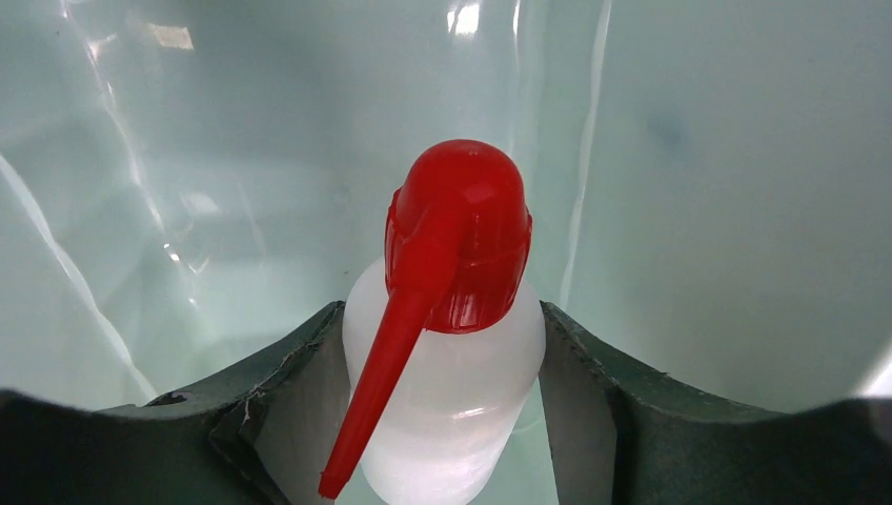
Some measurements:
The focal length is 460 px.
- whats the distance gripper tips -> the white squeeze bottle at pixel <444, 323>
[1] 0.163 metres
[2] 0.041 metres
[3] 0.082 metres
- [2]
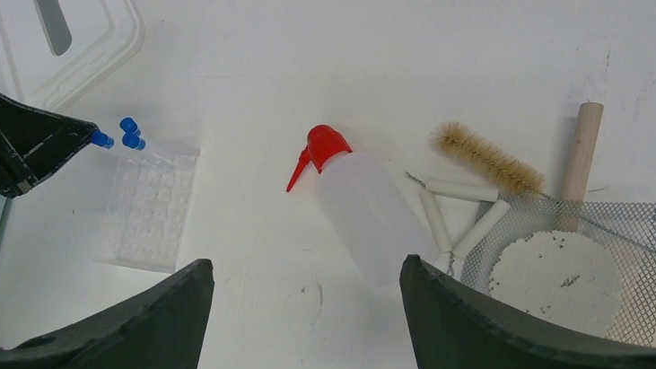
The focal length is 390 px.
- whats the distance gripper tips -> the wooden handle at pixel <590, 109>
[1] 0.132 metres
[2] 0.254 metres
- [2]
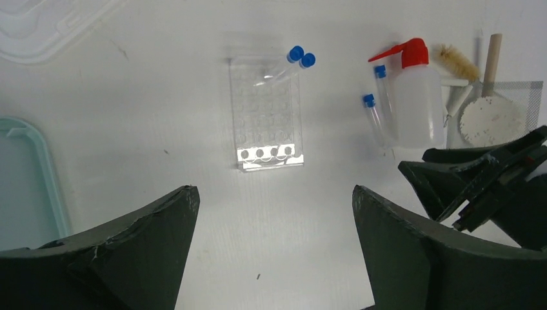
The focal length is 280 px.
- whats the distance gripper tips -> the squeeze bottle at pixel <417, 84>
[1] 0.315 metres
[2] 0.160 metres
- [1]
